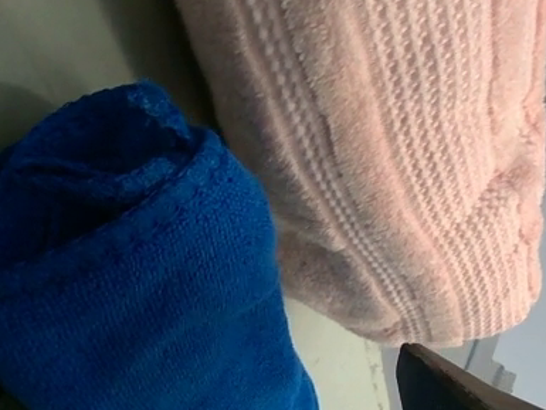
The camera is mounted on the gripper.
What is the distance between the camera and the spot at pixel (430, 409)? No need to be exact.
About 12 centimetres.
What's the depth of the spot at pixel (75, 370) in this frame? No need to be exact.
About 9 centimetres.
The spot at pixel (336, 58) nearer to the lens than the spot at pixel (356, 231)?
Yep.
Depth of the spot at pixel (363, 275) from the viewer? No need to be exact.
About 18 centimetres.
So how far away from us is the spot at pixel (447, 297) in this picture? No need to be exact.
About 19 centimetres.
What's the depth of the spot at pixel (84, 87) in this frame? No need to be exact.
About 14 centimetres.
